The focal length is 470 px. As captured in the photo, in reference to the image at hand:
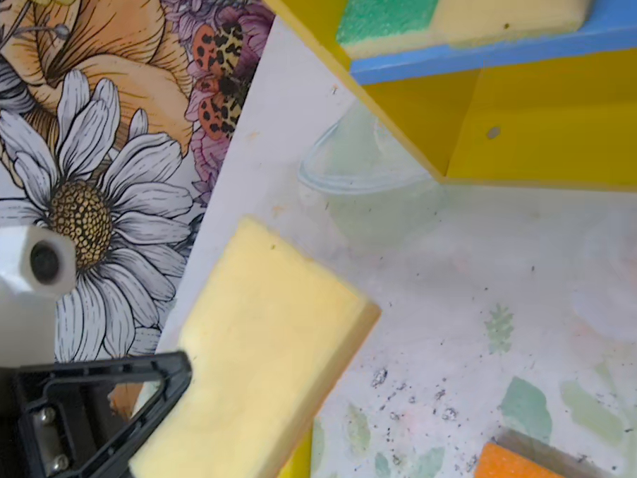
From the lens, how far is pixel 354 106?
1.751 feet

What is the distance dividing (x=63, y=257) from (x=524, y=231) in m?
0.304

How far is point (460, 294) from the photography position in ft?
1.207

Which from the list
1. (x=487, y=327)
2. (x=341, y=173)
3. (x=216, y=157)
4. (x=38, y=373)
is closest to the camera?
(x=38, y=373)

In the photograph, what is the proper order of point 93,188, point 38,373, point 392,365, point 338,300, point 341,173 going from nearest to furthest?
1. point 338,300
2. point 38,373
3. point 392,365
4. point 341,173
5. point 93,188

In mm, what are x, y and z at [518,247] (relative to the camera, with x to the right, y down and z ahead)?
(147, 8, 350)

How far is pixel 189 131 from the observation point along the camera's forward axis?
2.293 ft

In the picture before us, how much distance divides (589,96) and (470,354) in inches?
7.35

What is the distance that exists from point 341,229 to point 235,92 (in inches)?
13.99

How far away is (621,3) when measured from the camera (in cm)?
20.8

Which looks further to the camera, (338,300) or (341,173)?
(341,173)

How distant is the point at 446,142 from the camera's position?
1.316 feet

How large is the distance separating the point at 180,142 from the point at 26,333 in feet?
1.591

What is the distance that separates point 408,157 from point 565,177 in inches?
5.92

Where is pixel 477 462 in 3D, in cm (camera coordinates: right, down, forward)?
(11.1, 14.6, 31.0)

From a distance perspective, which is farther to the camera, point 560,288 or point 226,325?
point 560,288

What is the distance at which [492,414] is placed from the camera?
316 mm

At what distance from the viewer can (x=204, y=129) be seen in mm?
715

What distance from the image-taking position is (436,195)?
0.417 meters

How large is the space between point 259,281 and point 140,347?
1.827ft

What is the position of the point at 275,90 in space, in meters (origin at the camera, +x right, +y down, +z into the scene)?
(-0.055, -0.172, 0.649)

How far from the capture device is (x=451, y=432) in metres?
0.330
